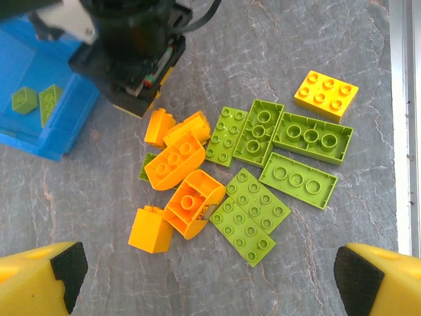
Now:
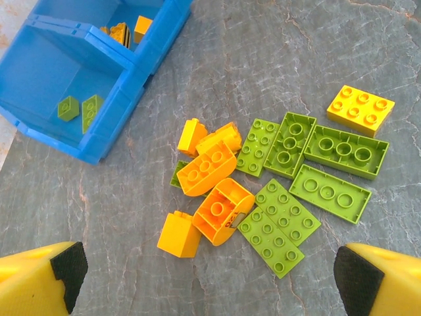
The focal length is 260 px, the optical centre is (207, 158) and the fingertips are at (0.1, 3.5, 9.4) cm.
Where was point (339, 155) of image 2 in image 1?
[307, 142]
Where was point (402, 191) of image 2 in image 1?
[365, 175]
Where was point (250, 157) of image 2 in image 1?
[220, 147]
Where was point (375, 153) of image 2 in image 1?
[340, 138]
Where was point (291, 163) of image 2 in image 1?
[260, 152]
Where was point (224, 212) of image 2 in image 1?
[195, 205]
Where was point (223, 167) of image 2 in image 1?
[191, 159]
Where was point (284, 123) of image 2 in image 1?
[252, 111]
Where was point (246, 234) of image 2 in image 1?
[218, 225]
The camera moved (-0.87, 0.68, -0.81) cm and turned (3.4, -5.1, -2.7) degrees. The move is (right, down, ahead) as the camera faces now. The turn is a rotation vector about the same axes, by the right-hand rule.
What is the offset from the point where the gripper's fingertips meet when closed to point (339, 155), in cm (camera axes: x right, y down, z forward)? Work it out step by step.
Same point in image 1: (307, 142)
Lens distortion: small
Without the rotation = (307, 142) rotated by (-3.4, 5.1, 2.7) degrees = (335, 163)
Disparity in y = 163 − 155 = 8 px, too small to triangulate
Depth ≈ 23.8 cm
Right of the camera = (x − centre x) × depth ÷ focal length = (339 − 207) × 23.8 ÷ 260 = 12.1 cm
Down from the camera = (y − centre y) × depth ÷ focal length = (155 − 158) × 23.8 ÷ 260 = -0.3 cm
From the fingertips = (right, down, depth) − fingertips = (12.1, -0.3, 23.8) − (0.1, 3.5, 9.4) = (12.0, -3.8, 14.4) cm
Between the fingers? no
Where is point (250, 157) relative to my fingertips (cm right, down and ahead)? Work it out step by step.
Same point in image 1: (220, 147)
Lens distortion: small
Without the rotation = (220, 147) rotated by (-3.4, 5.1, 2.7) degrees = (243, 164)
Disparity in x = 243 − 250 = -7 px, too small to triangulate
Depth ≈ 28.6 cm
Right of the camera = (x − centre x) × depth ÷ focal length = (250 − 207) × 28.6 ÷ 260 = 4.7 cm
Down from the camera = (y − centre y) × depth ÷ focal length = (157 − 158) × 28.6 ÷ 260 = -0.1 cm
From the fingertips = (right, down, depth) − fingertips = (4.7, -0.1, 28.6) − (0.1, 3.5, 9.4) = (4.6, -3.6, 19.2) cm
Between the fingers? no
